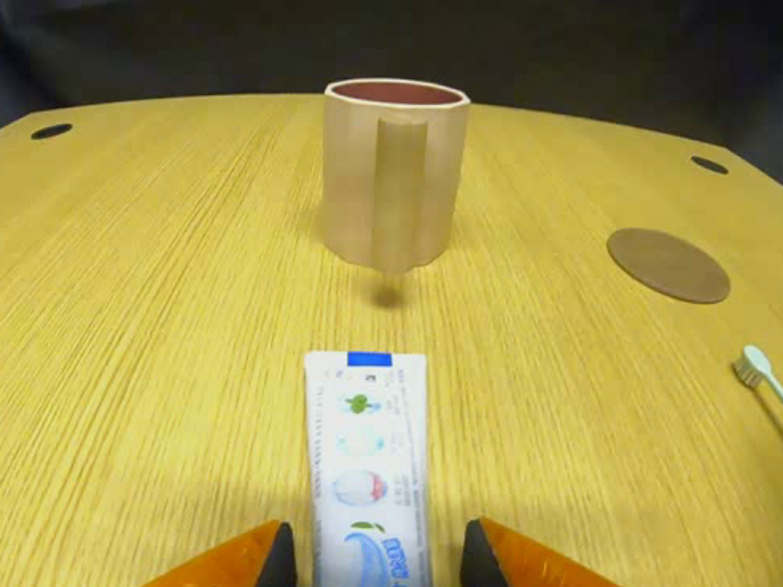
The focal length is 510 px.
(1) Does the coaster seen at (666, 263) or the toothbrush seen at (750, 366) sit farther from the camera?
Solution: the coaster
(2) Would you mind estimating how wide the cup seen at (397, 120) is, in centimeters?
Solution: 6.6 cm
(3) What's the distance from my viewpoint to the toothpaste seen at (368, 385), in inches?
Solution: 7.4 in
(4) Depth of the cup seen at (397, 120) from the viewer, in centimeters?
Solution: 18.2 cm
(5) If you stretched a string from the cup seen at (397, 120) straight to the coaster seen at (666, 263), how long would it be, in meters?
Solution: 0.212 m
